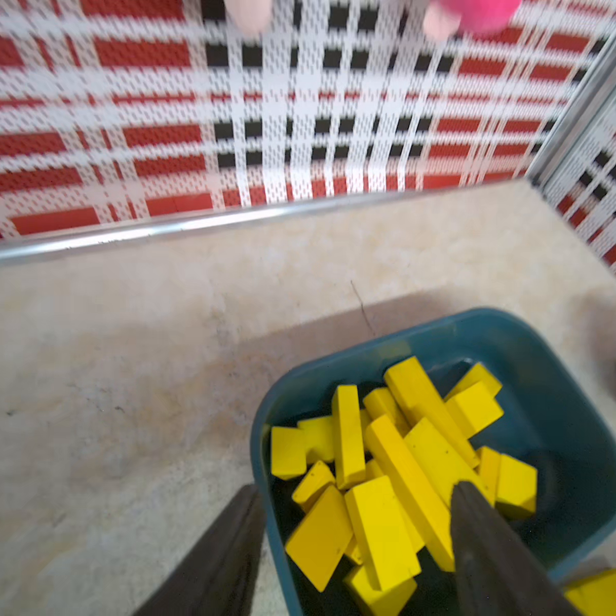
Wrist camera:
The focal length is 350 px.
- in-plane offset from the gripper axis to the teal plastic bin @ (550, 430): 167 millimeters to the right, then 137 millimeters down
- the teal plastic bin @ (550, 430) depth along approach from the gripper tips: 157 millimeters
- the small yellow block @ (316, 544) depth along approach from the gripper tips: 55 millimeters
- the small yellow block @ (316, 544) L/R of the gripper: left
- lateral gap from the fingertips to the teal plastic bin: 167 millimeters to the right
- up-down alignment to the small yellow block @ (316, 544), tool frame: 113 millimeters down
